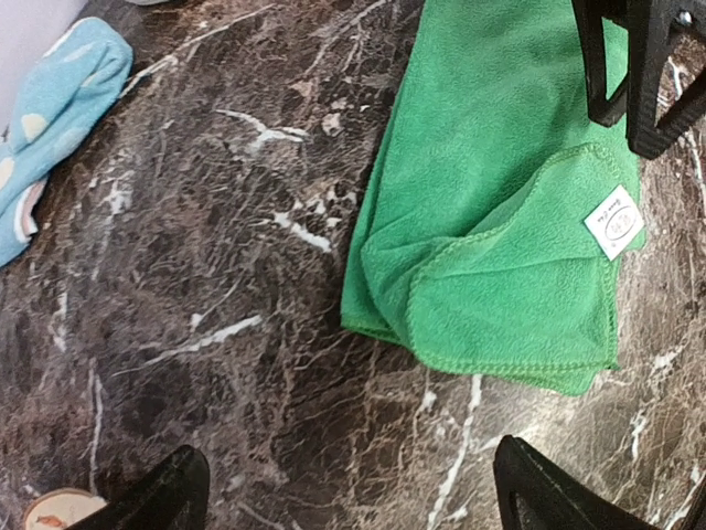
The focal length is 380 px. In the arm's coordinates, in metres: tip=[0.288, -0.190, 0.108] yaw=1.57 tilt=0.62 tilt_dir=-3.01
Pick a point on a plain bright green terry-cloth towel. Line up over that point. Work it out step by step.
Plain bright green terry-cloth towel: at (479, 271)
Spot straight below the gripper: (369, 405)
Offset right in the image ≈ 0.056 m
Offset up in the image ≈ 0.066 m
Image right, in the arm's axes = (cos(yaw), sin(yaw)) = (cos(1.57), sin(1.57)) = (0.001, 1.000)
Image up, in the arm's axes = (-sin(yaw), cos(yaw)) = (-1.000, 0.001)
Move = offset right × image right + offset up × image up = 0.056 × (0.001, 1.000) + 0.066 × (-1.000, 0.001) = (-0.066, 0.056) m
Goal = tip + move = (0.288, -0.190) + (-0.066, 0.056) = (0.222, -0.134) m
Distance to move = √((-0.066)² + 0.056²) = 0.087 m
Lined up to begin with (within 0.02 m)? 0.087 ≥ 0.02, so no
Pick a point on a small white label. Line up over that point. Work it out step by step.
Small white label: at (613, 223)
Spot straight below the gripper: (369, 405)
Offset right in the image ≈ 0.128 m
Offset up in the image ≈ 0.084 m
Image right, in the arm's axes = (cos(yaw), sin(yaw)) = (cos(1.57), sin(1.57)) = (0.001, 1.000)
Image up, in the arm's axes = (-sin(yaw), cos(yaw)) = (-1.000, 0.001)
Move = offset right × image right + offset up × image up = 0.128 × (0.001, 1.000) + 0.084 × (-1.000, 0.001) = (-0.084, 0.128) m
Goal = tip + move = (0.288, -0.190) + (-0.084, 0.128) = (0.204, -0.062) m
Distance to move = √((-0.084)² + 0.128²) = 0.153 m
Lined up to begin with (within 0.02 m)? 0.153 ≥ 0.02, so no
